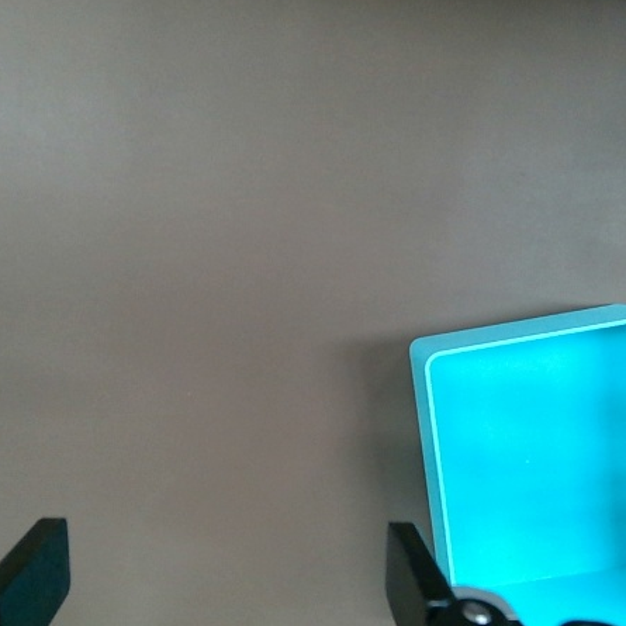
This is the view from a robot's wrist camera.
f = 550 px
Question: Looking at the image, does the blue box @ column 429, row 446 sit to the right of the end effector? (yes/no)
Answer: yes

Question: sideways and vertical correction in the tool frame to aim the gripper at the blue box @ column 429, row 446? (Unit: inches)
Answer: 6.4 inches to the right, 3.3 inches down

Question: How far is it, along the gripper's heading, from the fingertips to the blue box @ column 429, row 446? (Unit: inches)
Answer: 13.2 inches

